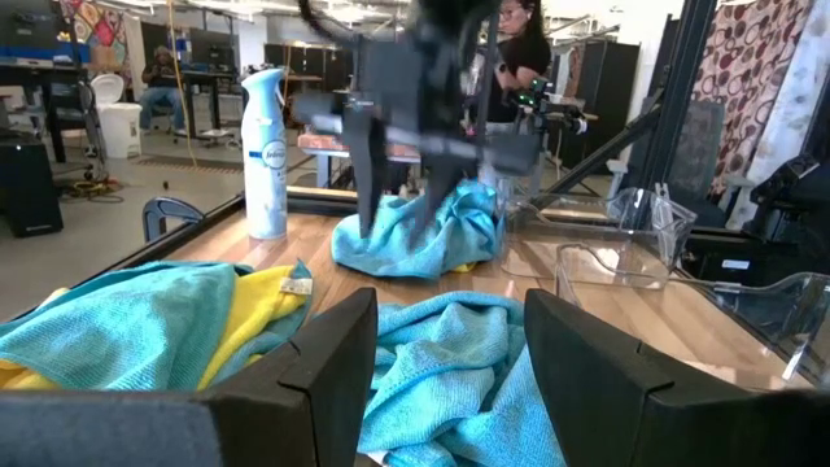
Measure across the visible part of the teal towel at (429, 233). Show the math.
Actual size ≈ 25.2 cm
Opposite edges: (333, 253), (494, 221)
Apparent size = √((494 − 333)² + (253 − 221)²) = 164 px
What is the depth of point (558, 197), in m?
0.771
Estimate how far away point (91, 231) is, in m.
2.549
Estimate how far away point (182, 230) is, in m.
0.604
